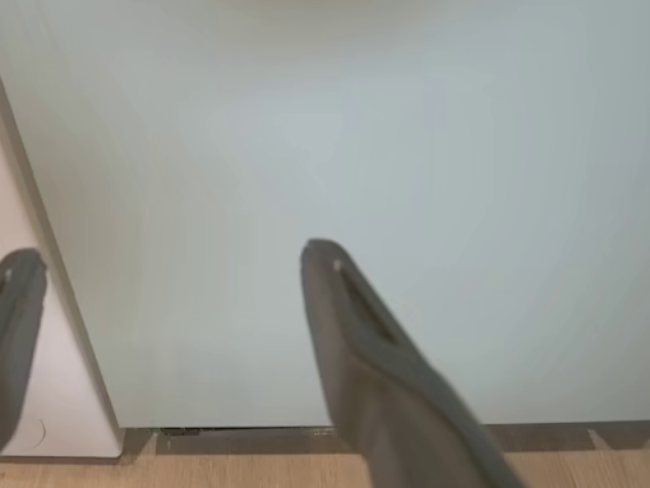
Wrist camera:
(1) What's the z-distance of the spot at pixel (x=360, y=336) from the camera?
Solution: Depth: 91 mm.
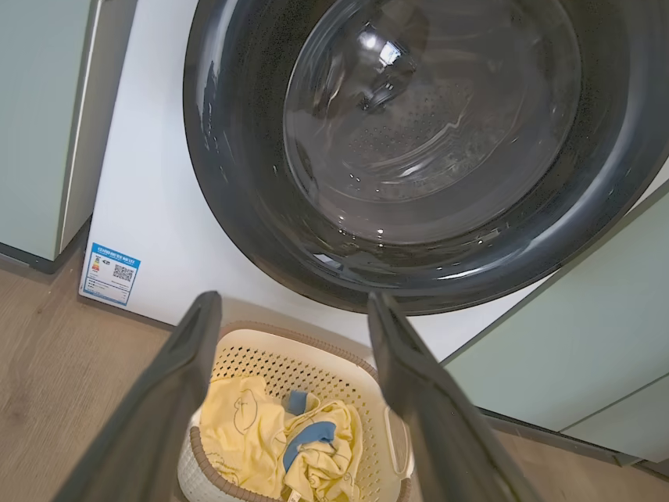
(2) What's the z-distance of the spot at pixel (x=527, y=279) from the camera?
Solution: Depth: 499 mm.
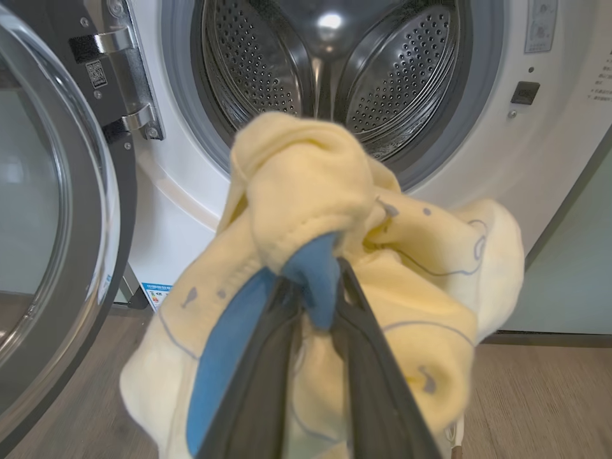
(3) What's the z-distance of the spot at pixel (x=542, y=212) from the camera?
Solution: Depth: 376 mm.
